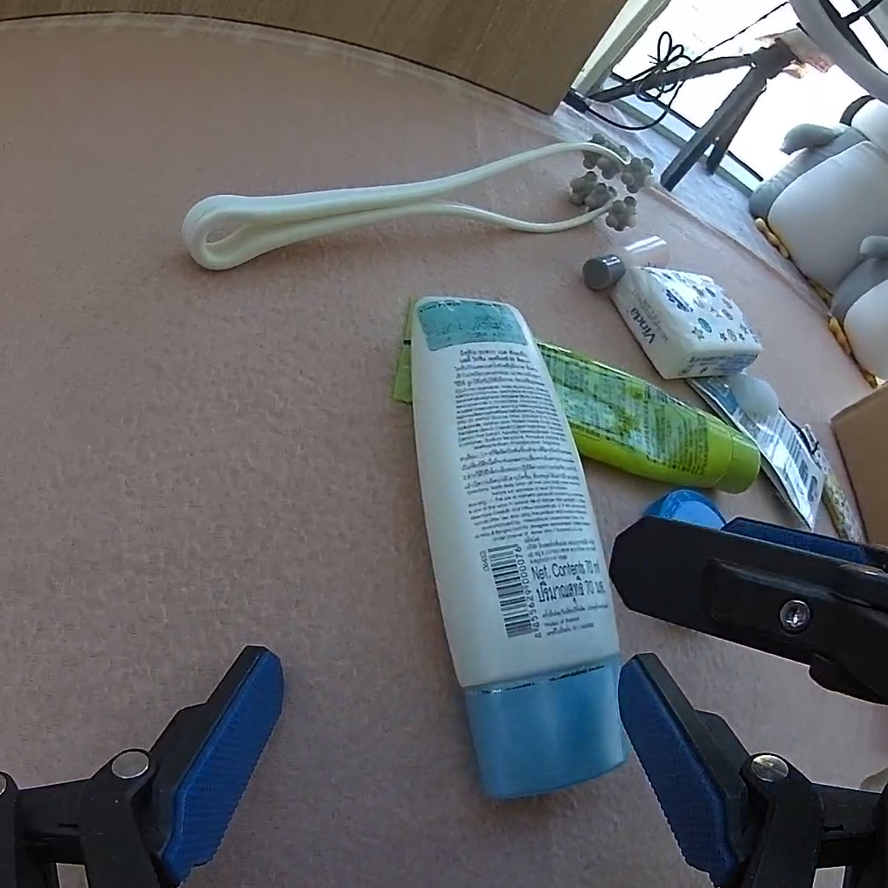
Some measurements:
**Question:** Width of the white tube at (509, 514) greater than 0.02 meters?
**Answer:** yes

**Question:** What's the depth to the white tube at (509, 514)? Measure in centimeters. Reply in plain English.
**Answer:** The estimated depth of the white tube at (509, 514) from the camera is 13 centimeters.

